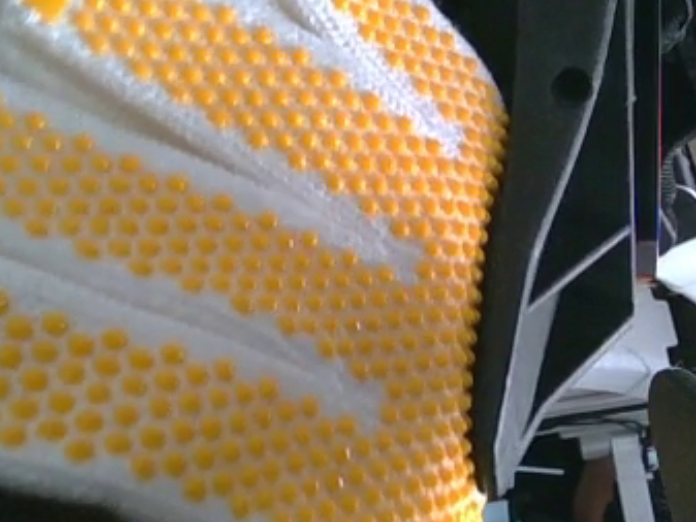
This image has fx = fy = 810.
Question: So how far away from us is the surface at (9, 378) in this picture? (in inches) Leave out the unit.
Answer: 3.8

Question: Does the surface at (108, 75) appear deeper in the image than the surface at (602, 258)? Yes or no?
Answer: No.

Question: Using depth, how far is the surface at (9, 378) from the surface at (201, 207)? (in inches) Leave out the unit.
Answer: 1.4

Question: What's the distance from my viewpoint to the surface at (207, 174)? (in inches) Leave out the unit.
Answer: 4.7

